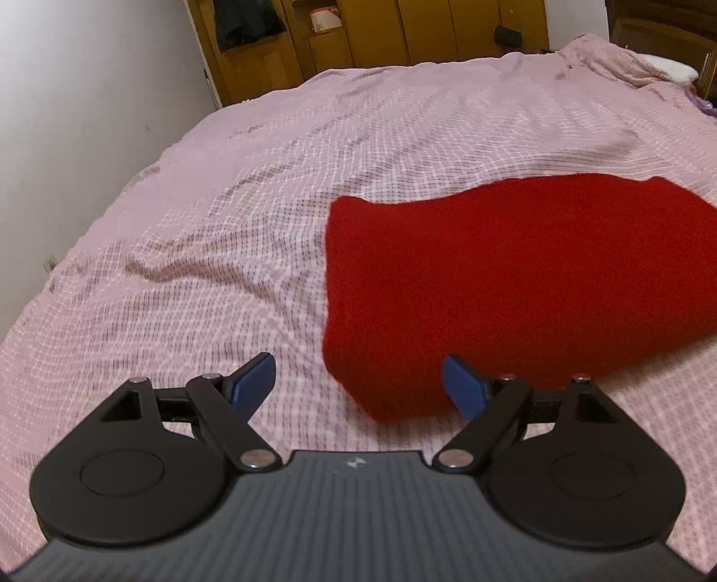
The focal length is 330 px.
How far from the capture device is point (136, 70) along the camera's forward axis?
1755 mm

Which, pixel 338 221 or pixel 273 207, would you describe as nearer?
pixel 338 221

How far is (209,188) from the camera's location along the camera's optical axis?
51.9 cm

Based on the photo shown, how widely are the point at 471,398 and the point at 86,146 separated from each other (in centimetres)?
232.6

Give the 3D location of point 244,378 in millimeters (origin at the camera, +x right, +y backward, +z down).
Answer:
(-40, -107, 34)

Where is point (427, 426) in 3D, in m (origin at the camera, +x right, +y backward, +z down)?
(0.040, -0.182, 0.087)

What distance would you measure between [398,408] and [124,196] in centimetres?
89.8

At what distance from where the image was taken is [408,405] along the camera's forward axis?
0.178 metres

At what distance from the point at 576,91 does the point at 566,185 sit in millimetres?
575

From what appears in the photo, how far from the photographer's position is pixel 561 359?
0.530 ft

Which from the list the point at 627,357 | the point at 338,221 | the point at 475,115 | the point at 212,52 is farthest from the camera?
the point at 212,52

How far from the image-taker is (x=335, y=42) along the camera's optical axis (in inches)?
87.66

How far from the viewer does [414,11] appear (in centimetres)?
188.1

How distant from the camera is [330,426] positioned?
195 millimetres

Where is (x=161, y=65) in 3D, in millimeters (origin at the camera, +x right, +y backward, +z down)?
(-1691, -2045, -1837)

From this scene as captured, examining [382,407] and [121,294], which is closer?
[382,407]

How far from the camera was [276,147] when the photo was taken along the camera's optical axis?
0.596m

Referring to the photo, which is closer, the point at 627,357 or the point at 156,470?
the point at 156,470

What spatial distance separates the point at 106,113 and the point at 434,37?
7.941ft

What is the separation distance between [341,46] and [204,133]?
6.334 feet

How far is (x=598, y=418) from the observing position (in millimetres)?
71

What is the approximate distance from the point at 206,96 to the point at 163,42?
0.853 meters

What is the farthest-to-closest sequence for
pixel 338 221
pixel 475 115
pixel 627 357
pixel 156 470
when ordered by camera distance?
pixel 475 115, pixel 338 221, pixel 627 357, pixel 156 470
